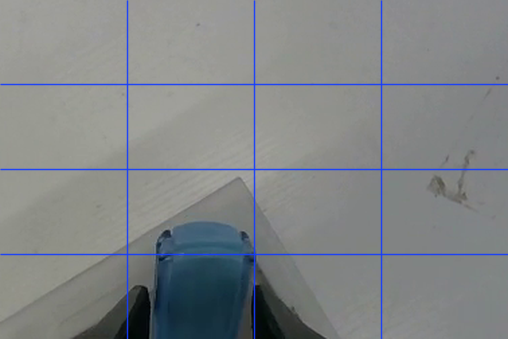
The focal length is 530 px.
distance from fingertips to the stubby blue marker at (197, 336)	14 mm
